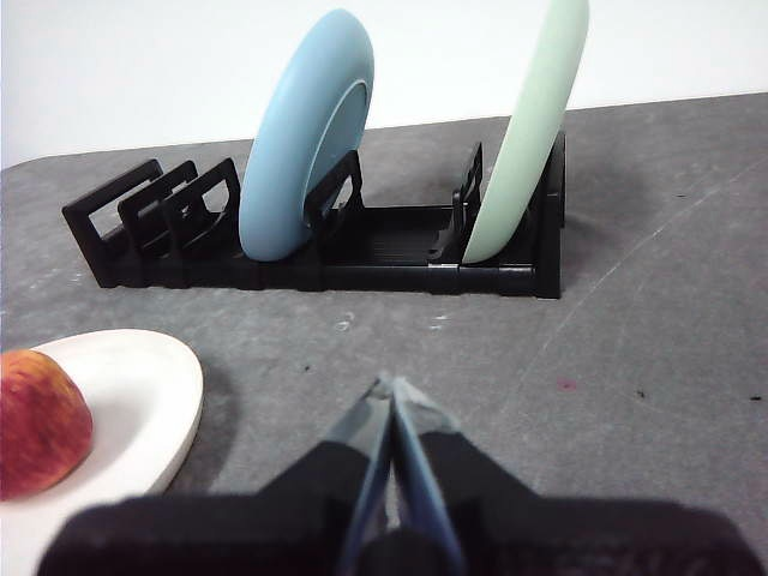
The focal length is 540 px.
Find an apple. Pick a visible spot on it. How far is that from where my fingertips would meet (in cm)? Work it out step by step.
Where the fingertips would meet: pixel (393, 390), depth ≈ 13.4 cm
Apple: pixel (36, 423), depth ≈ 26.8 cm
Ahead = object depth − fingertip depth = 26.8 − 13.4 = 13.4 cm
Right of the fingertips ≈ -17.6 cm
Down from the fingertips ≈ 4.2 cm
Total distance = √(ahead² + right² + down²) = √(13.4² + (-17.6)² + 4.2²) = 22.5 cm
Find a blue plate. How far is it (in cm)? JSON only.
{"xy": [301, 149], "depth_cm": 34.8}
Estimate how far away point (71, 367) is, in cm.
36.6
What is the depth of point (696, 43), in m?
0.628
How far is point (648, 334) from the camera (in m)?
0.321
